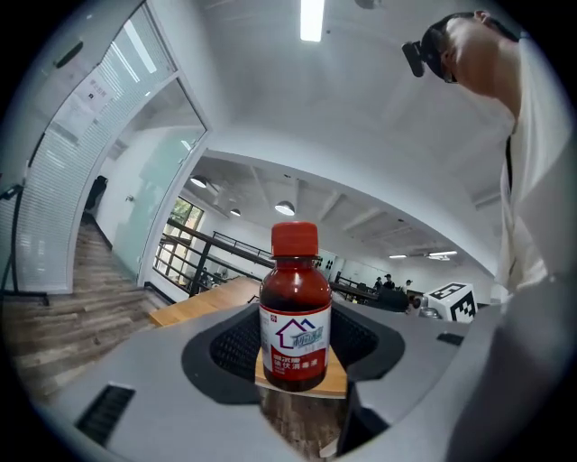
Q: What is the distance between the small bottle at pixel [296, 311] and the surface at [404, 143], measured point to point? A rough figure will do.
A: It's about 3.0 metres.
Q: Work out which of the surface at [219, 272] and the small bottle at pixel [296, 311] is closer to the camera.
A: The small bottle at pixel [296, 311], by the look of it.
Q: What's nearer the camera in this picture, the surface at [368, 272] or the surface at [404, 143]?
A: I'd say the surface at [404, 143].
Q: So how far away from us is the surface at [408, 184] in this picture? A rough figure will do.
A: 1.6 metres.
